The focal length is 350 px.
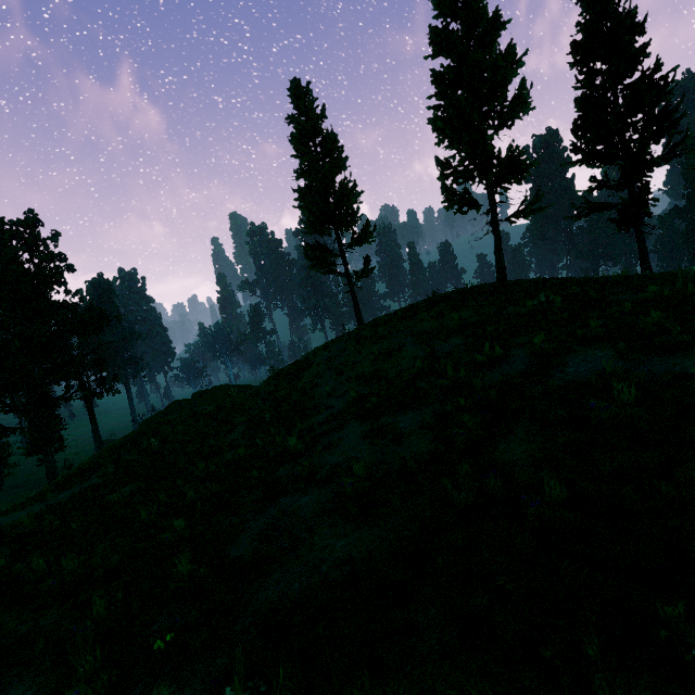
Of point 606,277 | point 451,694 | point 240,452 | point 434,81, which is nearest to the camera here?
point 451,694

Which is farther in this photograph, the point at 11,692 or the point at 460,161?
the point at 460,161

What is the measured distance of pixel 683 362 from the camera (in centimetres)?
525

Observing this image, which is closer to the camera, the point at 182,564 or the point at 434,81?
the point at 182,564

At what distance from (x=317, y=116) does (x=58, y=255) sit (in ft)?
107

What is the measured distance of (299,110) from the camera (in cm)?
2316

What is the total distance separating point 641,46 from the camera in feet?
54.0

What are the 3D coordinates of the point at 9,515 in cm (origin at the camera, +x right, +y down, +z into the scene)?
(-1187, 589, 1220)

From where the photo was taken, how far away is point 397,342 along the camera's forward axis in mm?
14977

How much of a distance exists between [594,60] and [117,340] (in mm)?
88745

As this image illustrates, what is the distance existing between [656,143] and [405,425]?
21.7 m

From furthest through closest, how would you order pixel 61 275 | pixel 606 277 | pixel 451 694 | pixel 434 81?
pixel 61 275, pixel 434 81, pixel 606 277, pixel 451 694

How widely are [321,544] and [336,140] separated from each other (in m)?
23.2

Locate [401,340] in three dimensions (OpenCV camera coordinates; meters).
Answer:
(2.32, -0.30, 14.99)

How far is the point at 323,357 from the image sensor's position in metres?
19.6

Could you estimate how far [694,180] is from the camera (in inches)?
2928

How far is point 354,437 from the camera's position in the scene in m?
7.92

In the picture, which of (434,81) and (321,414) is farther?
(434,81)

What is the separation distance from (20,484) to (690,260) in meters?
130

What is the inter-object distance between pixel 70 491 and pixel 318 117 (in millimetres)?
23367

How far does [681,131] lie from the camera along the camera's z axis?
17703 millimetres

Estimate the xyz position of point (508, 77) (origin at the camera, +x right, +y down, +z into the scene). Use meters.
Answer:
(6.92, -11.59, 14.92)

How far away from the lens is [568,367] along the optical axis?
261 inches
